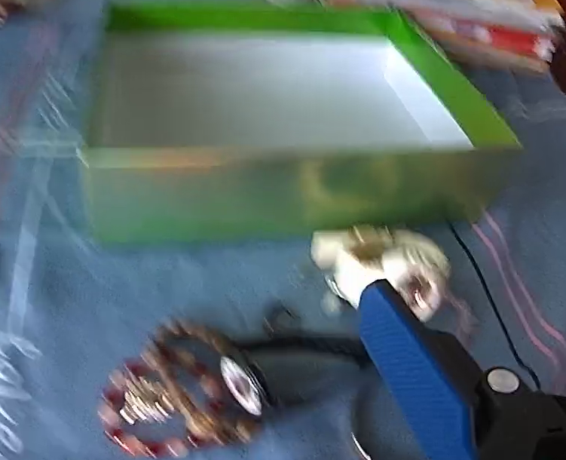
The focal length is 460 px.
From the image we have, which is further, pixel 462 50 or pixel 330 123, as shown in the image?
pixel 462 50

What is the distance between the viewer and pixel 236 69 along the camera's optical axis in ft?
1.347

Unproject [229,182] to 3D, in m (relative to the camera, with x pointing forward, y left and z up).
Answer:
(0.240, 0.028, 0.025)

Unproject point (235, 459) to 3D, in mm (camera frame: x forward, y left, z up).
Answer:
(202, 16, -110)

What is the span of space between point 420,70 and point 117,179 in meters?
0.295

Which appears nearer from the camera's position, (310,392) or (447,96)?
(310,392)

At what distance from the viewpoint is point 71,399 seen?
0.203 m

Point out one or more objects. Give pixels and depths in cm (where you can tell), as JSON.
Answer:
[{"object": "black watch", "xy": [242, 381], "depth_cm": 20.4}, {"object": "beaded bracelets", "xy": [174, 403]}]

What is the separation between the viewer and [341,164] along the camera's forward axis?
0.820 ft

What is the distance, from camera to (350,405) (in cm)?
23.2

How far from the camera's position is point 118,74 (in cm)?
36.8

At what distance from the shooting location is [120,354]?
0.739 ft

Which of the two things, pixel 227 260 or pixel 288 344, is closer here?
pixel 288 344

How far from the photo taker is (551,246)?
334 millimetres

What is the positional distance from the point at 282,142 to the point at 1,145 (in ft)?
0.723

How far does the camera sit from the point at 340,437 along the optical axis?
8.61 inches

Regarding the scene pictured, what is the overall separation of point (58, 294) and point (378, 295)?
195mm

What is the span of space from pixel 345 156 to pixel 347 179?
1.9 centimetres
